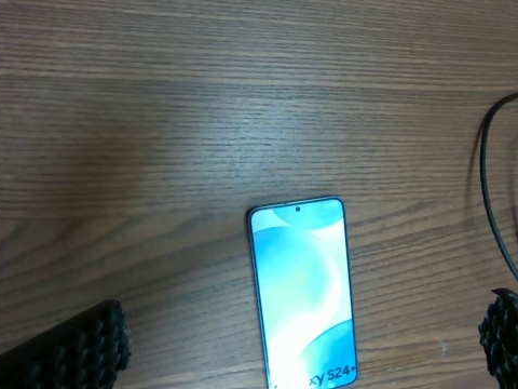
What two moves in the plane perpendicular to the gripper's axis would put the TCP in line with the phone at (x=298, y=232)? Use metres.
Right by 0.003 metres, down by 0.069 metres.
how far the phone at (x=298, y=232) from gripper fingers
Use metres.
Roughly 0.168 metres.
